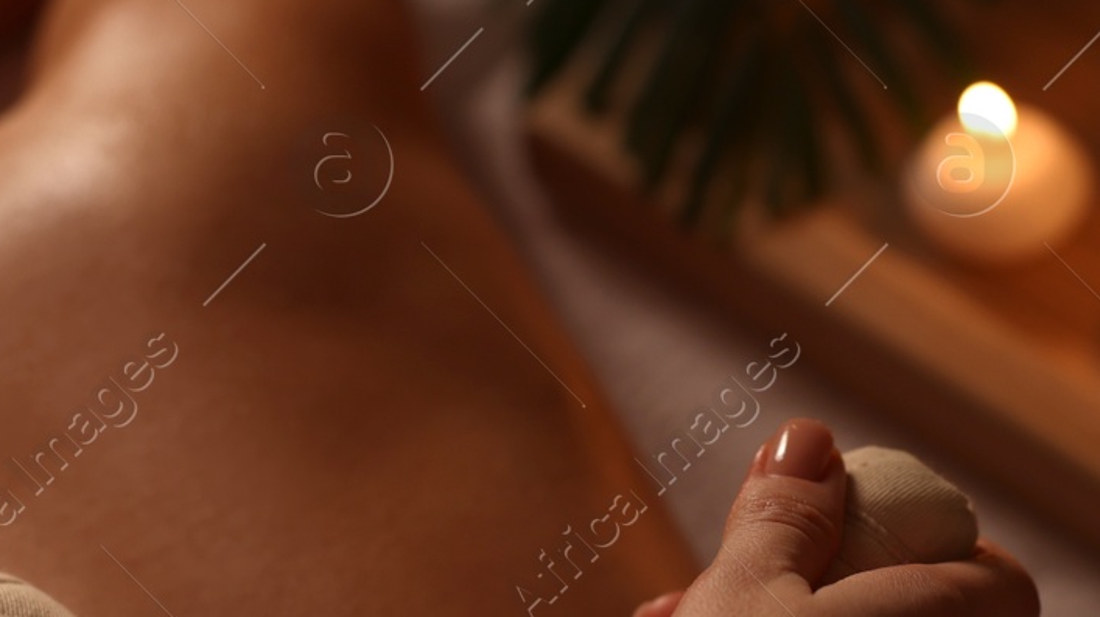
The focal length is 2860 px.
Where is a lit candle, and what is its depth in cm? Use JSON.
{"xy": [996, 181], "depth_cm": 68.4}
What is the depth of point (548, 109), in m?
0.74
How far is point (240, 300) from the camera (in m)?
0.58
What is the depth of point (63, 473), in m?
0.56
